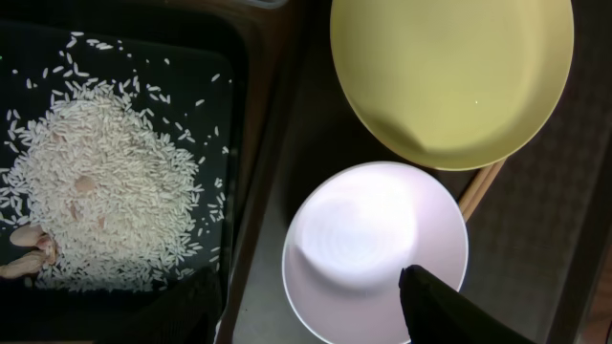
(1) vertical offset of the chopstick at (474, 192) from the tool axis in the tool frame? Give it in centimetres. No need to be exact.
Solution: Go 5cm down.
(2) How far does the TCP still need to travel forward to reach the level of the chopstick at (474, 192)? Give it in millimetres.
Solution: 145mm or so.
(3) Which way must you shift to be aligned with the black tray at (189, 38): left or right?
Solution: Hmm, left.
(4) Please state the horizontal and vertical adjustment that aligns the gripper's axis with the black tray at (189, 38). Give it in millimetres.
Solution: Shift 76mm to the left and 62mm up.
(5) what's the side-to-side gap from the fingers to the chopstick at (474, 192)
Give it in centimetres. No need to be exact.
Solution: Around 13cm to the right.
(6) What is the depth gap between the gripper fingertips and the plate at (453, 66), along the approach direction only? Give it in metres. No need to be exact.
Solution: 0.18m from the fingertips.
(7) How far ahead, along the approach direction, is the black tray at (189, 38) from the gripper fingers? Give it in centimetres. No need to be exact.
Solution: Something like 15cm.
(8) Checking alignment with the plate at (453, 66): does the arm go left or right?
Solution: Easy: right.
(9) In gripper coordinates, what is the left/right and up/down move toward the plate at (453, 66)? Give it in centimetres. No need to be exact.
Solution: It's 11cm to the right and 4cm up in the gripper's frame.
